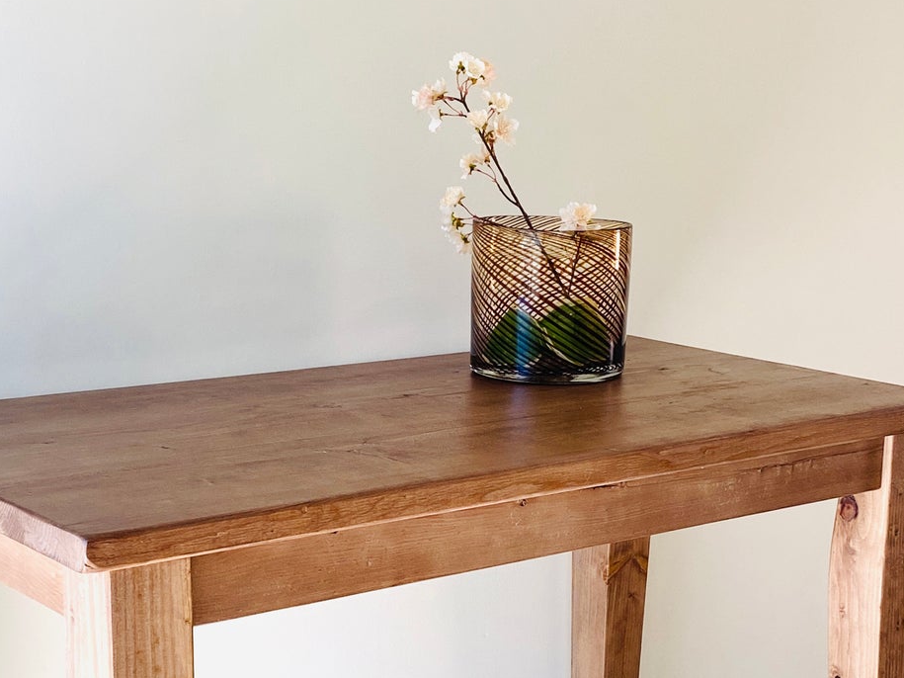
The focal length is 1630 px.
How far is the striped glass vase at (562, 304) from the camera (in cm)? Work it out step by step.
Edge pixels: (551, 217), (551, 383)
True size ≈ 18.0 cm
Size in the image = 383 - 217 = 166 px
Depth = focal length · true size / size in the image = 1630 · 18.0 / 166 = 176.7 cm
